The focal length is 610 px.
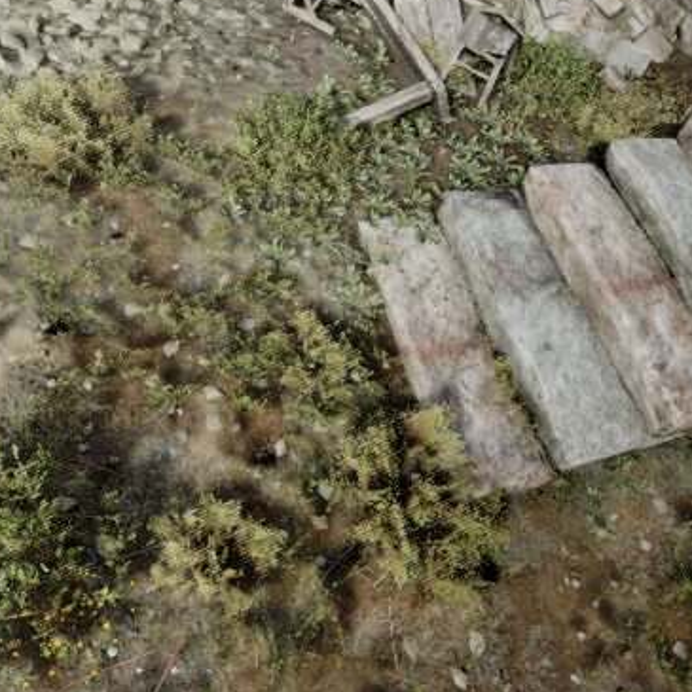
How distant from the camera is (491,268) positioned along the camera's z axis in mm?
4712

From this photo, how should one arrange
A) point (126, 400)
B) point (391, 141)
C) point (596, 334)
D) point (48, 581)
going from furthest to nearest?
point (391, 141)
point (596, 334)
point (126, 400)
point (48, 581)

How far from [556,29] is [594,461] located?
5.83m

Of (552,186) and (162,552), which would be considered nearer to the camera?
(162,552)

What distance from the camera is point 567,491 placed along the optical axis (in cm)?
437

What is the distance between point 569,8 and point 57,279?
6971mm

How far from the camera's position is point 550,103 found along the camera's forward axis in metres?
6.17

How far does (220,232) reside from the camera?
467 cm

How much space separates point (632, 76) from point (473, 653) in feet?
21.6

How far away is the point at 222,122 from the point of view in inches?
207

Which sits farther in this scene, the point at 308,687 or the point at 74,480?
the point at 308,687

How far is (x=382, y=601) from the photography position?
153 inches

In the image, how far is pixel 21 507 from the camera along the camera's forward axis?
352 centimetres

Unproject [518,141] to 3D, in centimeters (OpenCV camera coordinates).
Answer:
(177, -210, 590)

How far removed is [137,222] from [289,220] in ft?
3.77

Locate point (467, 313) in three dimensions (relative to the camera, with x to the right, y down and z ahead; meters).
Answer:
(0.98, -0.28, 4.79)

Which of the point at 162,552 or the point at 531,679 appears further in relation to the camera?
the point at 531,679

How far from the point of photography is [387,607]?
3.95 m

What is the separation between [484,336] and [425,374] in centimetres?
64

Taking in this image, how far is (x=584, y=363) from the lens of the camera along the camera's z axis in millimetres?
4455

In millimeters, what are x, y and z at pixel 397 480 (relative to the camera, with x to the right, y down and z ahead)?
(349, 854, 4108)

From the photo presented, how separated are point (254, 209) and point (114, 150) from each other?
121cm

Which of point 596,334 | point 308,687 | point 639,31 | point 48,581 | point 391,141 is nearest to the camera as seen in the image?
point 48,581
